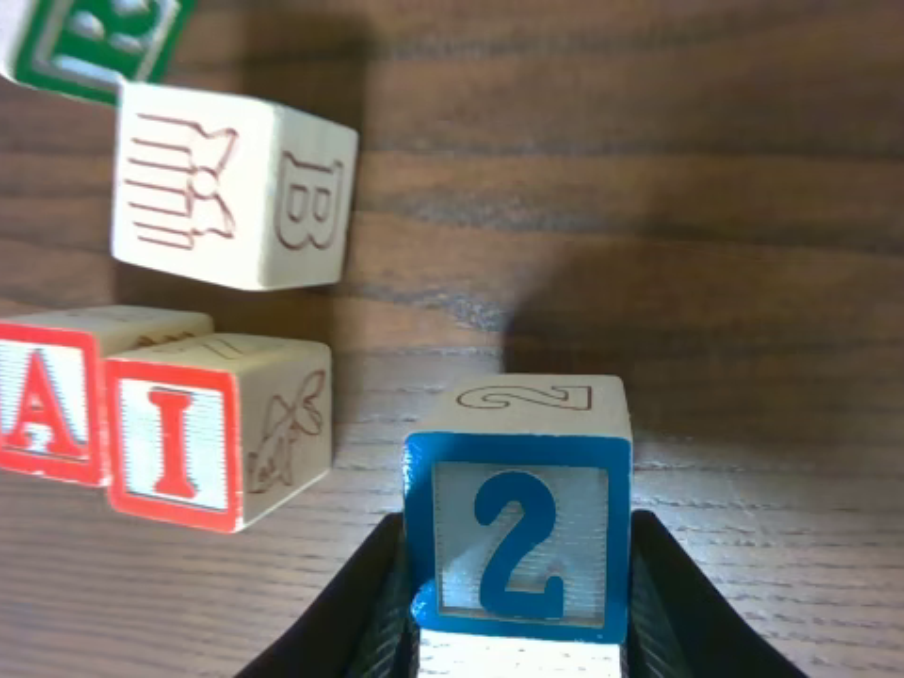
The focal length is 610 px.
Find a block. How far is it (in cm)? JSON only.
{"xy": [520, 443], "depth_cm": 7.7}
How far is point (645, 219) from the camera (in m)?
0.108
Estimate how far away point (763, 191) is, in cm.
10.2
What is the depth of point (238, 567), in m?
0.145
